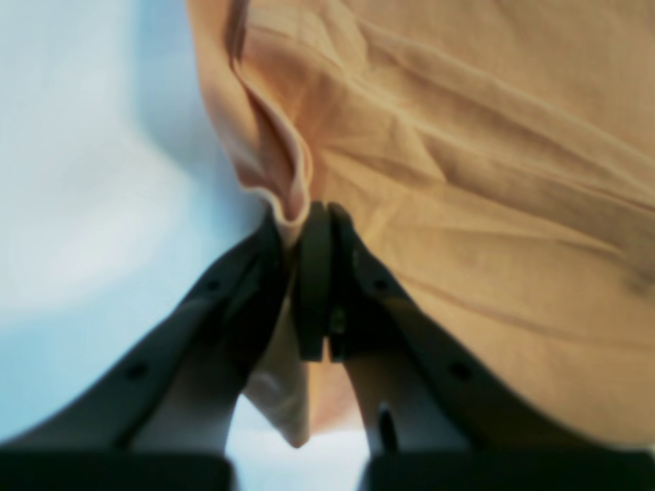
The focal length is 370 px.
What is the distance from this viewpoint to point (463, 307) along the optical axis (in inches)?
6.37

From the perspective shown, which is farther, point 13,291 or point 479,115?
point 479,115

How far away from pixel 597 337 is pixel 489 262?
0.216 ft

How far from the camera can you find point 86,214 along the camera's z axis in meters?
0.114

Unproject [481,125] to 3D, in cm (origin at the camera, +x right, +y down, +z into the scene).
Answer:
(6.2, -4.9, 15.5)

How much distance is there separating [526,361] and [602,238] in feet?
0.210

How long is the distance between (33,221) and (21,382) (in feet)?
0.167

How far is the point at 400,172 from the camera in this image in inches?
5.83

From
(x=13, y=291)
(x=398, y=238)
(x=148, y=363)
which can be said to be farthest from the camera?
(x=398, y=238)

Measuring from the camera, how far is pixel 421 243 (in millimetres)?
153

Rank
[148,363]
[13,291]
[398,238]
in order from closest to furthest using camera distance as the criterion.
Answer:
[148,363], [13,291], [398,238]

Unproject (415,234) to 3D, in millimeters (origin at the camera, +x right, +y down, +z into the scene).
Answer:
(35, -5, 152)

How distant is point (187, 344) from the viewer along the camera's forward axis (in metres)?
0.067

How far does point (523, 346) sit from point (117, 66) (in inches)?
7.62

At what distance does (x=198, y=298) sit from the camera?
8.0 centimetres

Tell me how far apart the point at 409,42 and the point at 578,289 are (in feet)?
0.427

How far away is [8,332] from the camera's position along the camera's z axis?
0.108 metres

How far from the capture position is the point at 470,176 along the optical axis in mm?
155

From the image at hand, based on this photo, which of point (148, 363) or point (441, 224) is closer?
point (148, 363)

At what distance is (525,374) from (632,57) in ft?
0.480

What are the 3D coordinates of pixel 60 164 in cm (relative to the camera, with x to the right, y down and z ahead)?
(-8.6, -2.6, 11.3)

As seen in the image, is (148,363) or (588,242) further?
(588,242)

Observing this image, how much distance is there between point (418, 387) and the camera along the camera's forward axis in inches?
2.57
